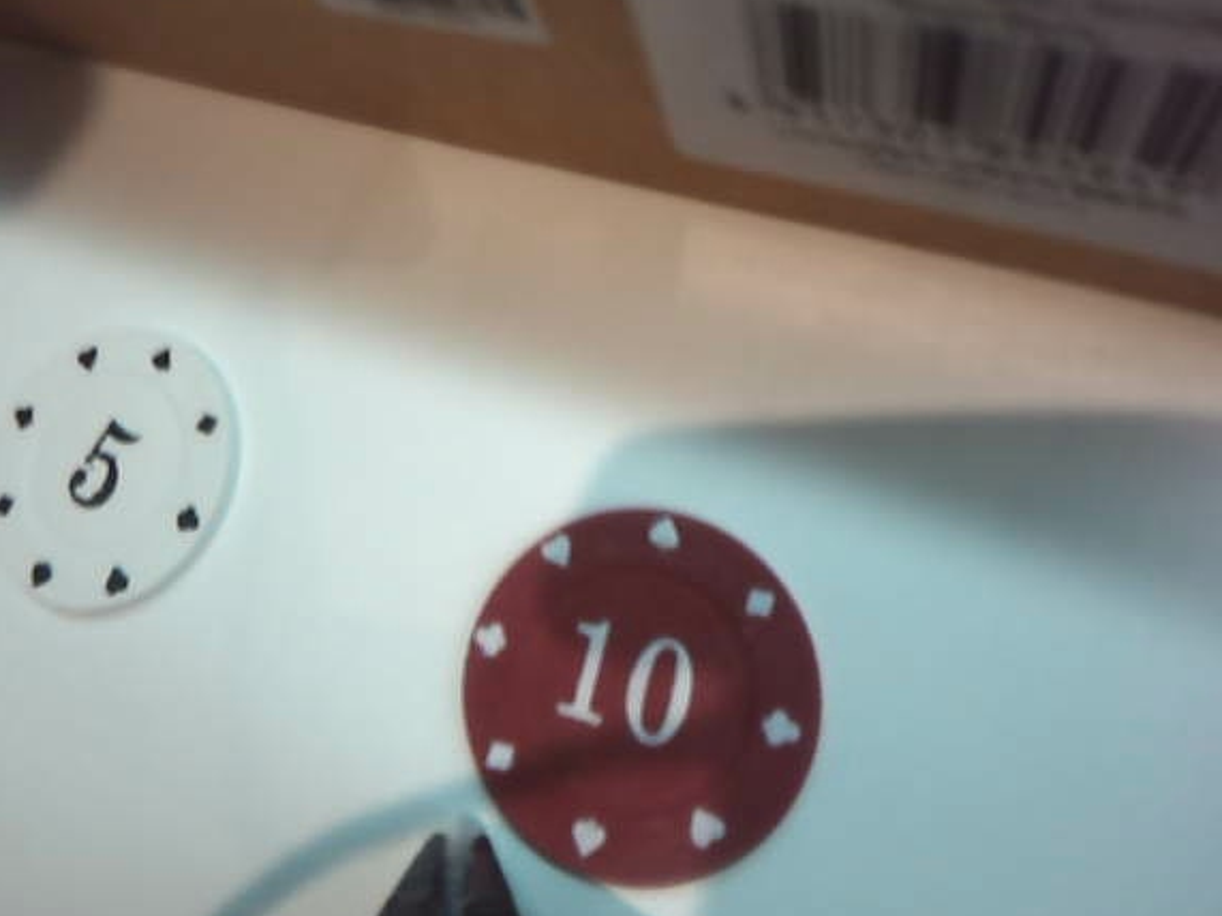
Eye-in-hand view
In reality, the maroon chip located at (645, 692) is 3.8 cm wide.
